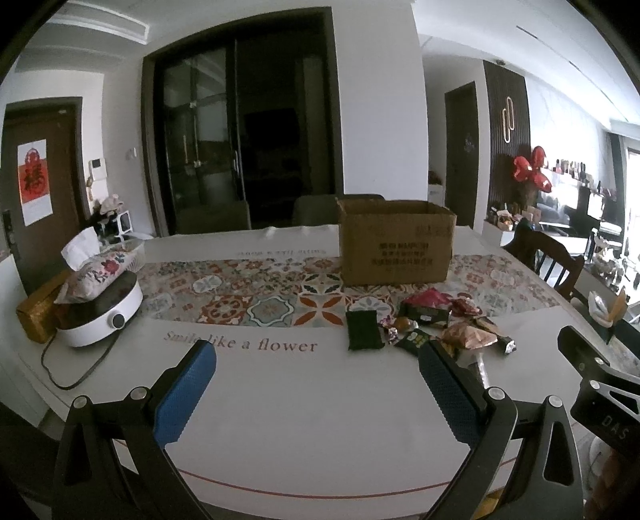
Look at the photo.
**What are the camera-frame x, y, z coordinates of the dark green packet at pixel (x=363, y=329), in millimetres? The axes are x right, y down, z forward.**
[72, 89, 369]

